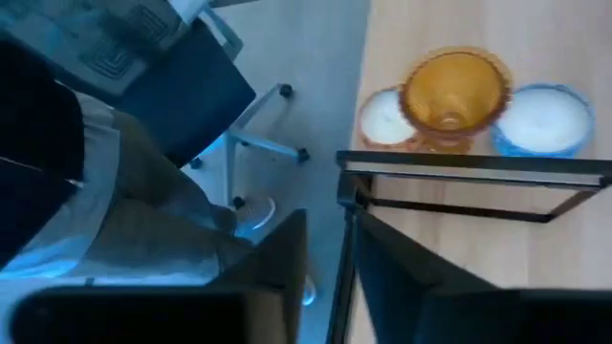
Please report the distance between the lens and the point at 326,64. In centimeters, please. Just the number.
155.9
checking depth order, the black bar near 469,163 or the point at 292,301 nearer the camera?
point at 292,301
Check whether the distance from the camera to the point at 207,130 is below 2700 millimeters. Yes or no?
yes
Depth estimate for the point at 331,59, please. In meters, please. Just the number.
1.560
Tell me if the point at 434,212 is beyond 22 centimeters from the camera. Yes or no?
yes
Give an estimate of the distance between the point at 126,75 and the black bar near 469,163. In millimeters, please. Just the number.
1370
